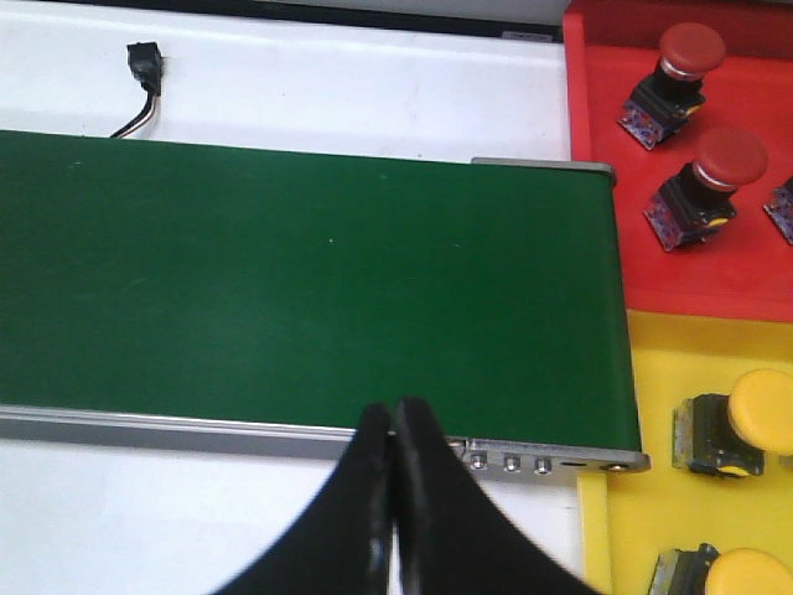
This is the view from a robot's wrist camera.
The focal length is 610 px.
Pulling the red tray near 736,275 toward the side edge of the photo it's closest to: right or left?
=> right
Which side of the red button near 692,46 is its near side to the gripper, right or left, as the camera sees it?
=> left
Is the yellow tray near 662,508 closer to the image's right edge than to its left edge?
=> yes
